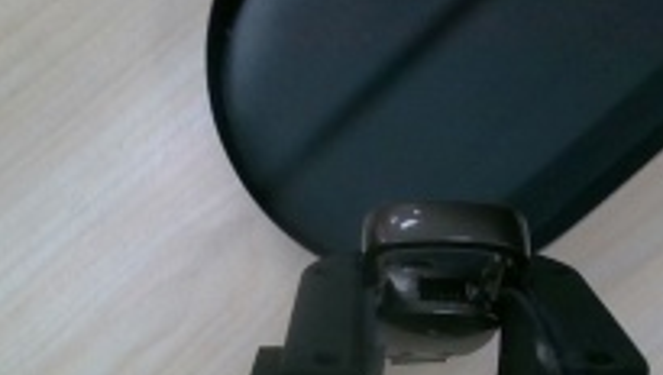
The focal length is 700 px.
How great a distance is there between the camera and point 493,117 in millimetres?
271

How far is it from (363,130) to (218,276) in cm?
7.9

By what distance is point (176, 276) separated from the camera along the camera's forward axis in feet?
0.895

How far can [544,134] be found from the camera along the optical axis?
0.271 metres

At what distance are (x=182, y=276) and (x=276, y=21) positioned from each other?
0.103m

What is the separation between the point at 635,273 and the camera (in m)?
0.271

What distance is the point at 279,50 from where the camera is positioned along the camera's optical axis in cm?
27.0

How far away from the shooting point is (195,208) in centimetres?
27.3

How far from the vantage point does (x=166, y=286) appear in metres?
0.273

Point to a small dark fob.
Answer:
(444, 266)

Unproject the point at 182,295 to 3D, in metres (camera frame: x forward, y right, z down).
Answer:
(0.273, -0.057, 0.042)

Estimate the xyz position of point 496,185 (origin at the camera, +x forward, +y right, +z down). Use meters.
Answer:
(0.271, 0.064, 0.000)

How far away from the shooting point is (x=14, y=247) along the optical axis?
0.273 metres

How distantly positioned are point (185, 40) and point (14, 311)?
4.84 inches

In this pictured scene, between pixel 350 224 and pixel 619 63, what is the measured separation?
0.120 meters
